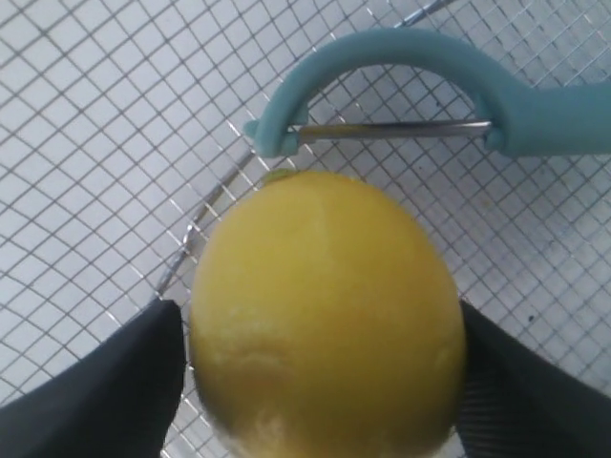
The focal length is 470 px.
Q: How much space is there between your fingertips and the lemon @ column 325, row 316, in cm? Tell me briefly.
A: Estimated at 3.0 centimeters.
